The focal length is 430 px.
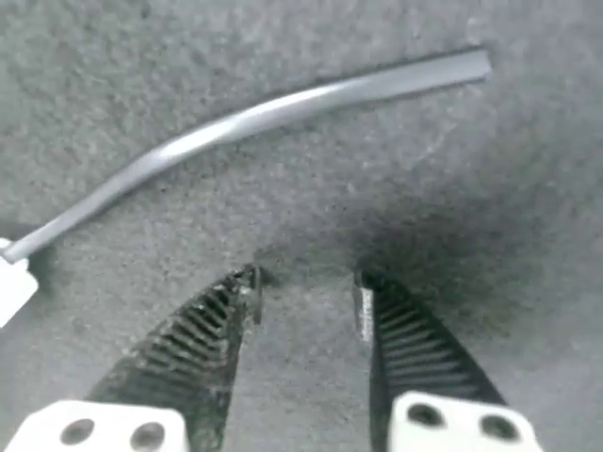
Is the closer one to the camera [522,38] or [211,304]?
[522,38]

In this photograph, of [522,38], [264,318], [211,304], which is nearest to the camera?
[522,38]

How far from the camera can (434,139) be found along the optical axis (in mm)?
94

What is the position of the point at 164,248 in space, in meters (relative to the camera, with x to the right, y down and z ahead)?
(-0.038, 0.008, 0.123)

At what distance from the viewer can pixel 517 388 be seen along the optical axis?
141 millimetres

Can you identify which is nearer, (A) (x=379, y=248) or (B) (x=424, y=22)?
(B) (x=424, y=22)

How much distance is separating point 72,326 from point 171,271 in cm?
5.2

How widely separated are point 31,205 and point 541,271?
0.455 feet

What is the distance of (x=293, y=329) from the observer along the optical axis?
0.449 ft

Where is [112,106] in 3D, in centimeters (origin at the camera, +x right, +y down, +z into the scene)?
(-4.2, -2.6, 9.9)

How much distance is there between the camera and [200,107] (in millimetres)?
96

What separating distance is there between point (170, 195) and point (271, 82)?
0.136ft

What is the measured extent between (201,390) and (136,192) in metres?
0.054

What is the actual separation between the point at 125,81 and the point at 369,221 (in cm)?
6.6

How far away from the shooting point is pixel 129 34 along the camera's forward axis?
0.089 metres

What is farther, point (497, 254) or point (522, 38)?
point (497, 254)

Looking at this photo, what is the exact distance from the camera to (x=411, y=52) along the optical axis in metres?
0.084

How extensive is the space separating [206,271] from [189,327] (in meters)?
0.031

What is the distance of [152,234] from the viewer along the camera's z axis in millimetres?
120

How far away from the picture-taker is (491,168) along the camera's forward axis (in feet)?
0.316

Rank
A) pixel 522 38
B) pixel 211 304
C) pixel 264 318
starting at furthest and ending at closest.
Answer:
1. pixel 264 318
2. pixel 211 304
3. pixel 522 38

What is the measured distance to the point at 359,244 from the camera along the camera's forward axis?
0.114 meters

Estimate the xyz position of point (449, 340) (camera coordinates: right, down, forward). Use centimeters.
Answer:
(3.4, 2.7, 9.6)
